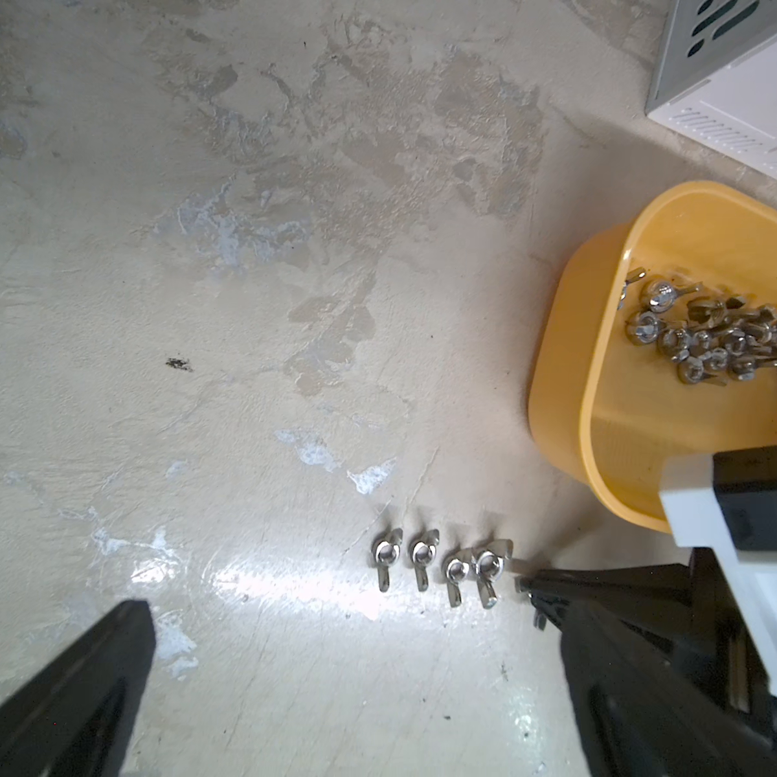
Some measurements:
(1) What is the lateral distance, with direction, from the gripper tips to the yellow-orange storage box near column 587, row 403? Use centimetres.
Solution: About 10.5 centimetres to the right, I think.
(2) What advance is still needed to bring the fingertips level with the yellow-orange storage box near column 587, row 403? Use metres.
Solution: Estimated 0.115 metres.
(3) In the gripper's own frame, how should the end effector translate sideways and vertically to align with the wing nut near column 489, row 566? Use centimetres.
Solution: You'd move 7.8 centimetres to the right and 13.2 centimetres down.
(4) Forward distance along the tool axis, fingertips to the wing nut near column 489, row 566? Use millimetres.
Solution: Around 129 millimetres forward.
